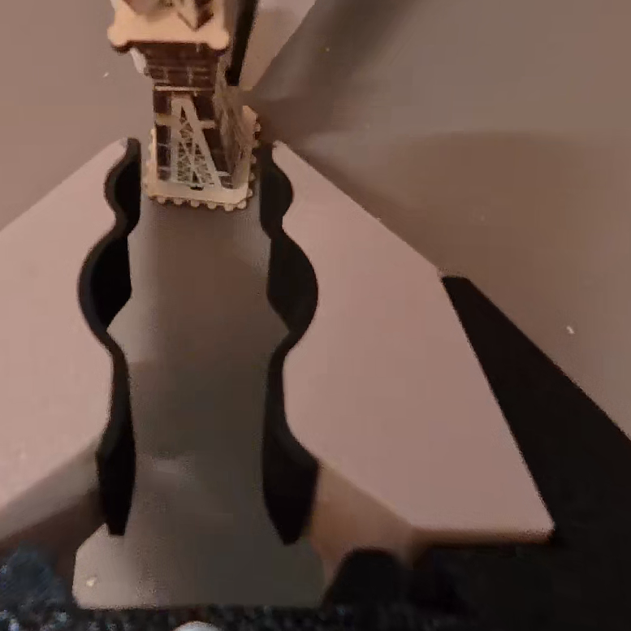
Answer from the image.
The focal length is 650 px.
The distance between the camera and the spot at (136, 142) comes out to 133 millimetres.
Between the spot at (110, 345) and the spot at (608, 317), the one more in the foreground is the spot at (110, 345).
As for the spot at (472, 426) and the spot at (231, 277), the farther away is the spot at (231, 277).
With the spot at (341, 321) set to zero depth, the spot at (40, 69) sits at 71 millimetres.
